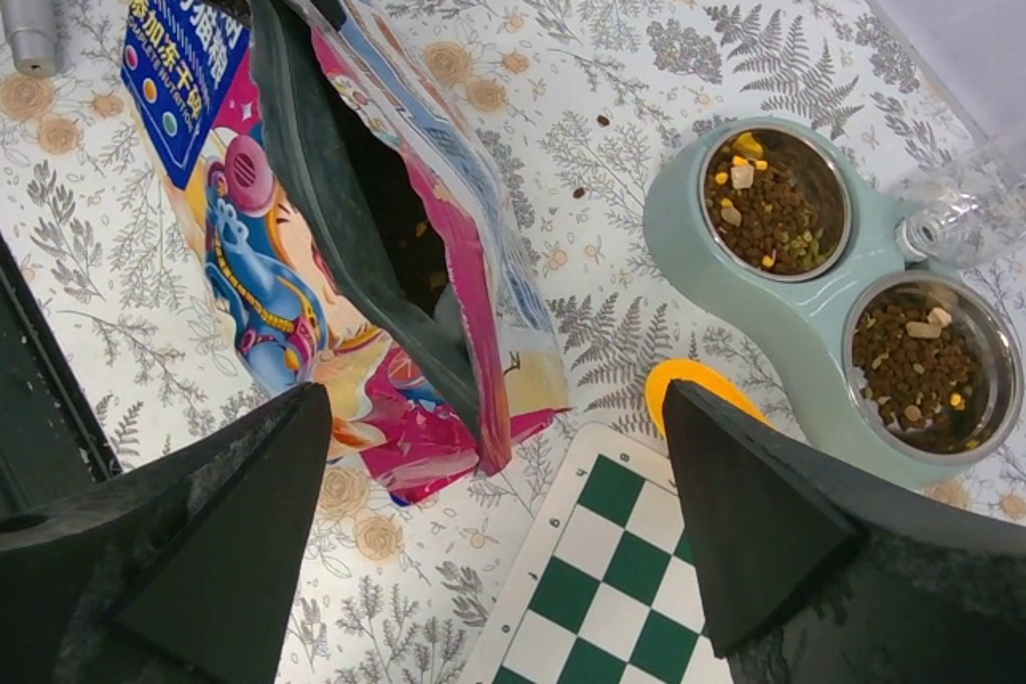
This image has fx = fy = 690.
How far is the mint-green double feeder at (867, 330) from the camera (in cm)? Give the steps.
Real span: about 28.5 cm
Endpoints: (699, 140), (980, 458)
Span in the image = sqrt((980 - 699)^2 + (458 - 140)^2) = 424 px
Depth = focal length * real span / span in the image = 690 * 28.5 / 424 = 46.4 cm
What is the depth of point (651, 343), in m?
0.50
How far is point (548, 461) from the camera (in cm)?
47.2
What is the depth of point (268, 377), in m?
0.32
